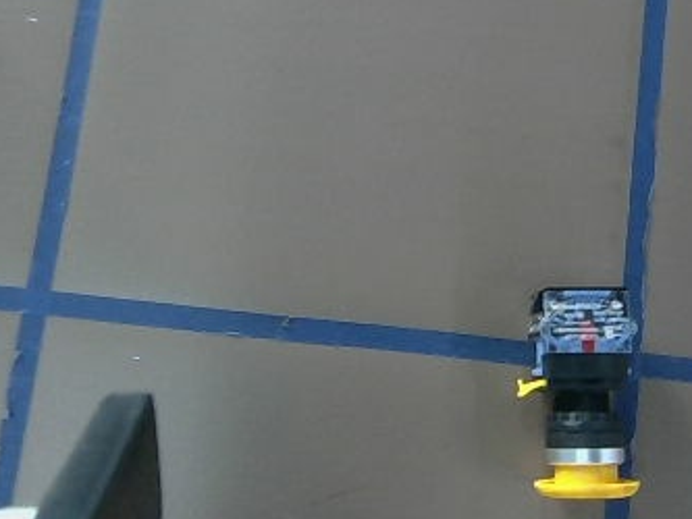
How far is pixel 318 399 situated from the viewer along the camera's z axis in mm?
390

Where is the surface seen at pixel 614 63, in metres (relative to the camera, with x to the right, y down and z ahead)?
(0.114, -0.083, 0.404)

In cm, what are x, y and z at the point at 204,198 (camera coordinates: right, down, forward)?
(-5.7, -2.5, 39.7)

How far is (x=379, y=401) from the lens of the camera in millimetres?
391

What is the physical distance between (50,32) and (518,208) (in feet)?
0.681

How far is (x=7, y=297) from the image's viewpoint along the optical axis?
0.392m

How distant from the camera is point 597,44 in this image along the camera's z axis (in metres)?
0.404

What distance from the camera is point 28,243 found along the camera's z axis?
0.394m

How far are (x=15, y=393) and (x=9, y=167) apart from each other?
9.1 centimetres

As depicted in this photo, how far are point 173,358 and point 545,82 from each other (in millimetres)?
190

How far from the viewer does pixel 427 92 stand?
40.2cm

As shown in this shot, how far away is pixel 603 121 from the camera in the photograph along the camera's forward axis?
40.2 centimetres

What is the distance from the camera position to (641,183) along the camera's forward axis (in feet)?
1.311

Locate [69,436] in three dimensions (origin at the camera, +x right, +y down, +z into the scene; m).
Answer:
(-0.107, 0.069, 0.388)

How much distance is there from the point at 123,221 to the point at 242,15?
0.099m

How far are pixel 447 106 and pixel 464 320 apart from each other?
8.9 cm

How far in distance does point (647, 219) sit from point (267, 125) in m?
0.162

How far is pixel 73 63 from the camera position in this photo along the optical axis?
40.1 centimetres
